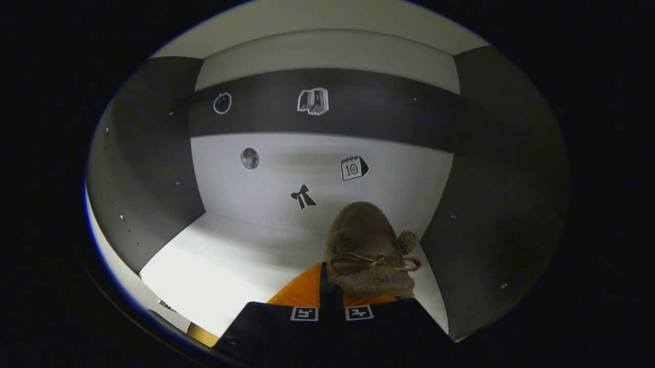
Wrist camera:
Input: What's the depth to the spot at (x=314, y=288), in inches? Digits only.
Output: 3.6
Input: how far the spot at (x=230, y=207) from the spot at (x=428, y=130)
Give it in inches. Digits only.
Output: 16.0
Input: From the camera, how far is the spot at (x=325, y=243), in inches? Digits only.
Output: 11.4
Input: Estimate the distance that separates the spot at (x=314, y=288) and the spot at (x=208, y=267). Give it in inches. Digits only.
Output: 8.8
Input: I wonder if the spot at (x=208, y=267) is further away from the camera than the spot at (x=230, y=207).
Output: Nope.
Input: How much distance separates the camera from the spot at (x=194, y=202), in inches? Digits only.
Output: 11.0
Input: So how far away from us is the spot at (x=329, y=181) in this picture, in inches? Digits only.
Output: 10.1
